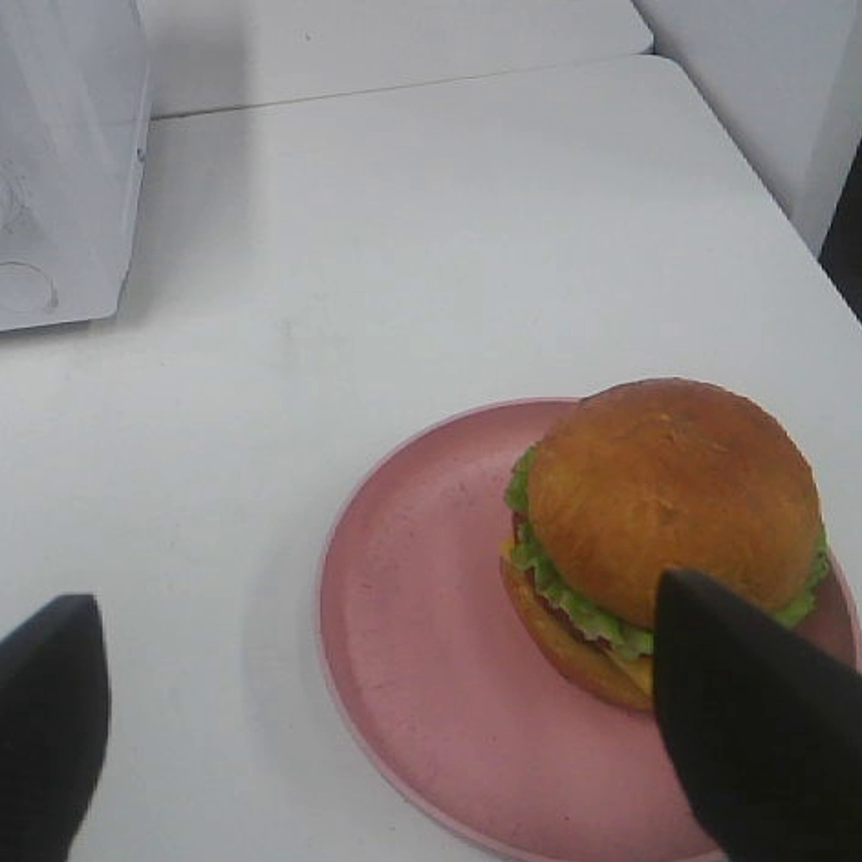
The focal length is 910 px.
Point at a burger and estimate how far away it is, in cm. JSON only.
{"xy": [667, 535], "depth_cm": 31.1}
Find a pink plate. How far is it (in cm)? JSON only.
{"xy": [423, 659], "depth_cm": 37.8}
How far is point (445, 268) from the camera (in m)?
0.558
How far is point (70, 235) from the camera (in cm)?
48.6
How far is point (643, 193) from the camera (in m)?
0.593
